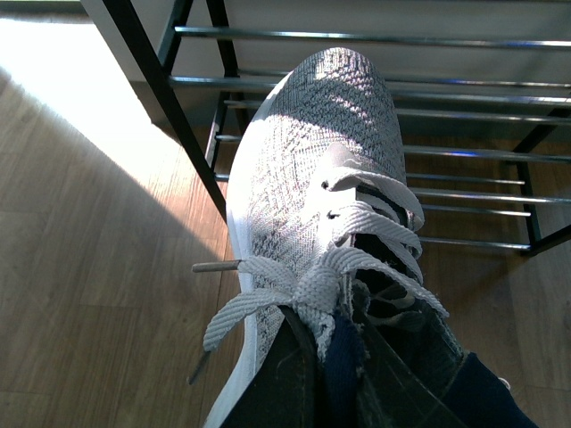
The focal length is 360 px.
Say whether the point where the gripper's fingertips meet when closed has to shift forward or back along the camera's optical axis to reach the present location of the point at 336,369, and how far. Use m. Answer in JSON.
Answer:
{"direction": "back", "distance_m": 0.034}

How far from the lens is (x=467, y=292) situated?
60.6 centimetres

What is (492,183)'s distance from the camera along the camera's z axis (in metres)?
0.652

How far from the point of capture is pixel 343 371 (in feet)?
0.217

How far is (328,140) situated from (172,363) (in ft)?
1.690

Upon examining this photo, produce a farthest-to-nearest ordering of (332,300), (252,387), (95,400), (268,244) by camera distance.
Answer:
1. (95,400)
2. (268,244)
3. (332,300)
4. (252,387)

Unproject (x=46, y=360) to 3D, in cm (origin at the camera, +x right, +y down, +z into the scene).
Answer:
(-38.5, 23.0, 57.0)

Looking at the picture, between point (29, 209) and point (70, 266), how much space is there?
0.505ft

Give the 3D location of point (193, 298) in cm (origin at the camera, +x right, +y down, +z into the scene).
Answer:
(-15.6, 13.6, 60.3)

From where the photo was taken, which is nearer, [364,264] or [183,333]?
[364,264]

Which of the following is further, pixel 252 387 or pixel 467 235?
pixel 467 235

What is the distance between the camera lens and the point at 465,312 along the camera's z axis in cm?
59.2

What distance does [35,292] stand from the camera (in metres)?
0.610

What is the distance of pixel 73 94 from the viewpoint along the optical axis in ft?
2.612

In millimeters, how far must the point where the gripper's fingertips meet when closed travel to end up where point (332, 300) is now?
20

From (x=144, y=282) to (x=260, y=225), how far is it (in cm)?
53.0

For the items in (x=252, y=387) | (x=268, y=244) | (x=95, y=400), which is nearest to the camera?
(x=252, y=387)

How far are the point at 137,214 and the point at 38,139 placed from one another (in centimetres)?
30.1

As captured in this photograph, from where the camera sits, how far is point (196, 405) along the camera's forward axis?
544mm

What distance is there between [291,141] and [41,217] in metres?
0.674

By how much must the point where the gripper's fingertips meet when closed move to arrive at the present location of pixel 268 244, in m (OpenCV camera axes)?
(-0.015, -0.011, 0.037)

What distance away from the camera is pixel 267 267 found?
10.1 centimetres

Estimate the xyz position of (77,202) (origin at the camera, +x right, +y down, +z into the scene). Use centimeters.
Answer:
(-39.7, -2.9, 67.6)

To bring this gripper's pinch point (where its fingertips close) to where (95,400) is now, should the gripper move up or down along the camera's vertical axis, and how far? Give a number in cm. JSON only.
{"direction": "down", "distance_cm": 26.2}

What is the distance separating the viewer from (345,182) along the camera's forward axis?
13.9cm

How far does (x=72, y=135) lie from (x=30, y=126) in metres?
0.103

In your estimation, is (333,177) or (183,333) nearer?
(333,177)
